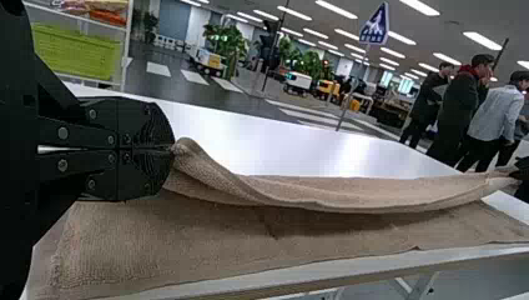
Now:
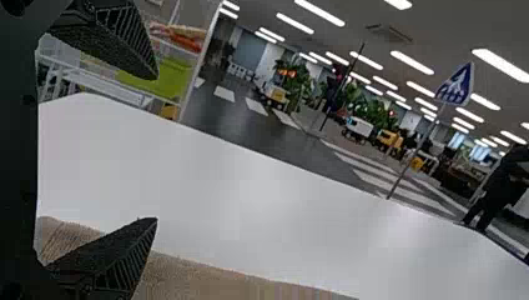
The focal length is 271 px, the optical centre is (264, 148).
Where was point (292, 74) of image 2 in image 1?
[224, 38]
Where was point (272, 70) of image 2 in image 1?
[203, 37]
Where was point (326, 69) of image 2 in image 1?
[257, 27]
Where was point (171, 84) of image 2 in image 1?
[103, 64]
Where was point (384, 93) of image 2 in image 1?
[317, 43]
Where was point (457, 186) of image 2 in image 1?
[390, 119]
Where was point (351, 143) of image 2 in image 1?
[294, 97]
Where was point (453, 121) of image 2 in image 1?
[380, 61]
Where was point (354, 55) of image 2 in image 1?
[282, 9]
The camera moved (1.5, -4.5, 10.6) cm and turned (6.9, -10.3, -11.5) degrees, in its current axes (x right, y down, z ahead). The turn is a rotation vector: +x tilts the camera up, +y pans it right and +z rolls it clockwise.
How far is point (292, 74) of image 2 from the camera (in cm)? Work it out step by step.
Match in image 1: (224, 38)
Lens distortion: small
With the camera's turn undone = (224, 38) rotated by (-6.9, 10.3, 11.5) degrees = (292, 74)
Disparity in x = 292 - 292 = 0 px, too small to triangulate
Depth by eye ≈ 692.7 cm
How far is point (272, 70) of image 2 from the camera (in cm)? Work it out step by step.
Match in image 1: (203, 37)
Lens distortion: small
With the camera's turn undone = (203, 37) rotated by (-6.9, 10.3, 11.5) degrees = (273, 70)
Disparity in x = 273 - 272 = 1 px, too small to triangulate
Depth by eye ≈ 711.3 cm
